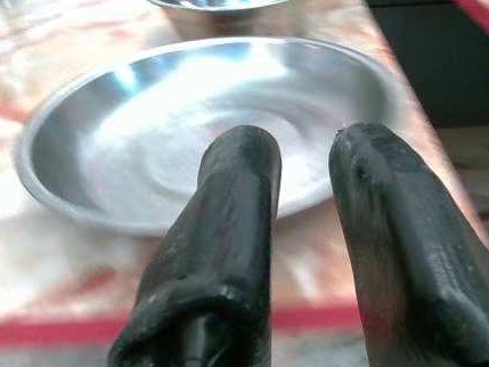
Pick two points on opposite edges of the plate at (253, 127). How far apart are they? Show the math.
Real size ≈ 19.0 cm
Edge pixels: (17, 161), (403, 106)
Size in pixels = √((403 − 17)² + (161 − 106)²) = 390 px
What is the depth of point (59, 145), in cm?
25.4
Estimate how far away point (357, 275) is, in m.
0.086
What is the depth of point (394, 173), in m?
0.074
